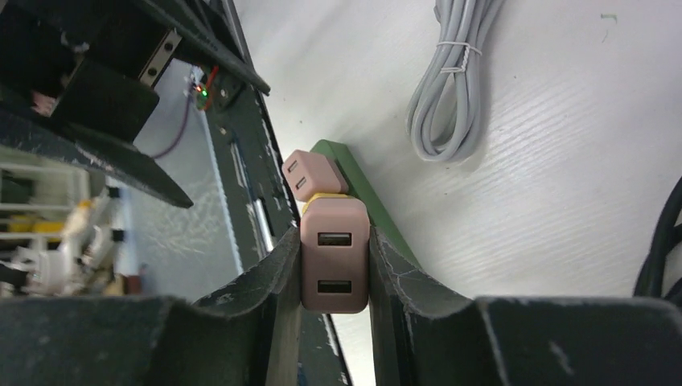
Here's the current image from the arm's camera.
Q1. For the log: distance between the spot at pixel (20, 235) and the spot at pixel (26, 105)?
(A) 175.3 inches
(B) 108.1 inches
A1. (A)

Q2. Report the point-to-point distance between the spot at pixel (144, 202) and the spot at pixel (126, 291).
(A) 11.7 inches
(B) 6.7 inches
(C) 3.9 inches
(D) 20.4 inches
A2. (B)

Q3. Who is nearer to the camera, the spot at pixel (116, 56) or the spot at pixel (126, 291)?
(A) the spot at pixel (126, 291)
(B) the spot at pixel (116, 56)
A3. (B)

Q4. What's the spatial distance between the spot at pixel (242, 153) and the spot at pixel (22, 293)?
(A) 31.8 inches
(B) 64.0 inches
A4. (A)

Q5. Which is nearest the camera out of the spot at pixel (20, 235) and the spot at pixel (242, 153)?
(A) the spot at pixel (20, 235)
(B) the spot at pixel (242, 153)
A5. (B)

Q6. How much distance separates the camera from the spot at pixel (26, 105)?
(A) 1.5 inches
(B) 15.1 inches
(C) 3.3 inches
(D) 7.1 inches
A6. (D)

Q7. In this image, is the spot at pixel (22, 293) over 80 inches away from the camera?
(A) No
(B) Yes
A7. (A)

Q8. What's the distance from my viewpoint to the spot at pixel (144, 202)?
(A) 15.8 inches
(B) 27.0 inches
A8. (B)

